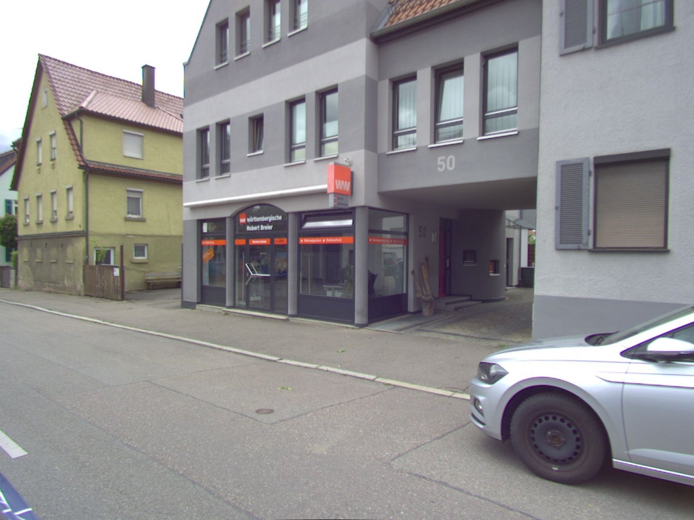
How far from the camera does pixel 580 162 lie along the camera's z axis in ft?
23.0

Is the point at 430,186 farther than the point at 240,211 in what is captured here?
No

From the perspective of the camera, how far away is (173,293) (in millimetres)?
20792

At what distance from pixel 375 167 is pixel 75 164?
16796 mm

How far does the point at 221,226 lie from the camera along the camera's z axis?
1531 centimetres

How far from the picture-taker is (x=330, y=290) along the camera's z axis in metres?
14.0

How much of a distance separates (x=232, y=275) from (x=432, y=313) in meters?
5.96

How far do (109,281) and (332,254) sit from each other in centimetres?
969

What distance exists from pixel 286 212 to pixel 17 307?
1235 cm

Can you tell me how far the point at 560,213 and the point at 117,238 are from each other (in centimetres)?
1983

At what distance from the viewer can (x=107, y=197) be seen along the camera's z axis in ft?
66.6

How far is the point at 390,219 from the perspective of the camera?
13.5 metres

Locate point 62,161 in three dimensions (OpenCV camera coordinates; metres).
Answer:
(-14.08, -4.76, 20.92)

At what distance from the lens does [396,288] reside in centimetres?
1204

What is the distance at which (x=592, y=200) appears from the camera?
6.95 metres

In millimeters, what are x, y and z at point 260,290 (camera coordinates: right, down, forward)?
(-3068, 1043, 15267)

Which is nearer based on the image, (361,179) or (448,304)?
(361,179)

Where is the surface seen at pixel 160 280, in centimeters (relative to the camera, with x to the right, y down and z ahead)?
(-978, 106, 2242)

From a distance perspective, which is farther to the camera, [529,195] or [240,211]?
[240,211]

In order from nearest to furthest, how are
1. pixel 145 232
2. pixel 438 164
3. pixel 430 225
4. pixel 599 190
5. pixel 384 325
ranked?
pixel 599 190 → pixel 438 164 → pixel 384 325 → pixel 430 225 → pixel 145 232

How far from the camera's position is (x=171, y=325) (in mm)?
11191

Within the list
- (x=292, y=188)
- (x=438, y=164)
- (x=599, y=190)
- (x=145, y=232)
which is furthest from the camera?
(x=145, y=232)

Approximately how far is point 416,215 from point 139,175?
618 inches
